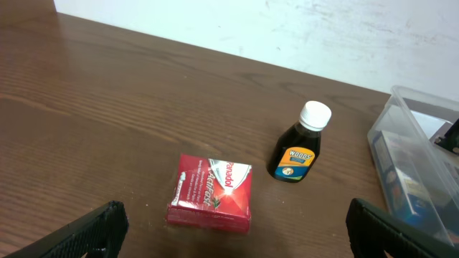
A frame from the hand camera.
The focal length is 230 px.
Tell me whether the red box at (211, 193) sits left of the fingers. (yes/no)
Yes
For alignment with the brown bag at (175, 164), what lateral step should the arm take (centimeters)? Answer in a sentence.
I don't see a brown bag.
At which pixel can you see a white cap, and how far away, in centimeters?
(315, 115), 24.9cm
